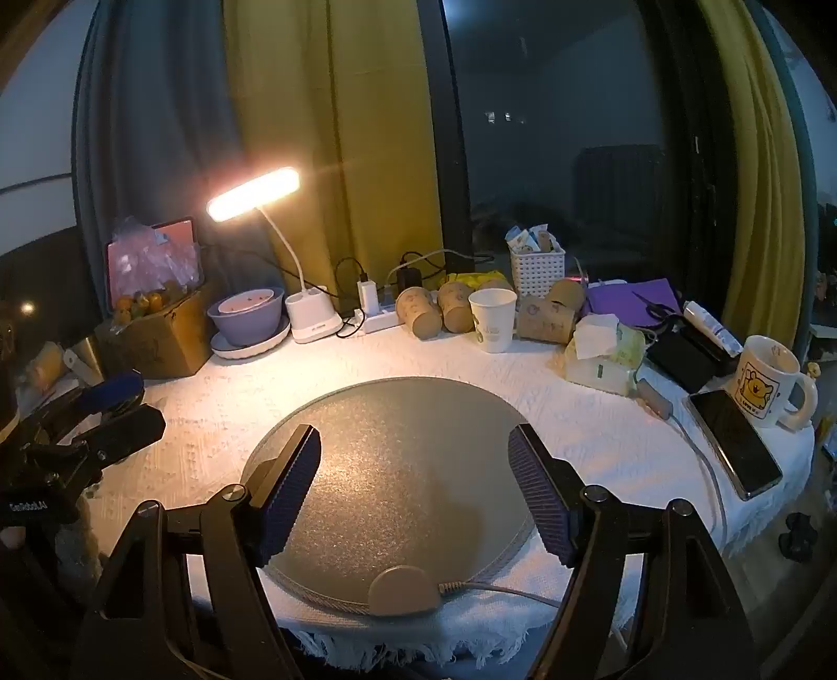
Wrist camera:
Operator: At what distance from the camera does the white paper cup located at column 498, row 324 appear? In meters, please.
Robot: 0.458 m
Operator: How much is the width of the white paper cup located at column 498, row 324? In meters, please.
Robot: 0.059 m
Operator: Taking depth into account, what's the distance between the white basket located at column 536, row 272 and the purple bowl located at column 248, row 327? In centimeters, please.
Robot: 54.7 cm
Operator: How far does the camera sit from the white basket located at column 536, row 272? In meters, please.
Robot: 0.561 m
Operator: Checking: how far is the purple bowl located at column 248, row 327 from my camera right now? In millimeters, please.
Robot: 547 mm
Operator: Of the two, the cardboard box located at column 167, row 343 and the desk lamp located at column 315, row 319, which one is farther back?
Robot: the desk lamp
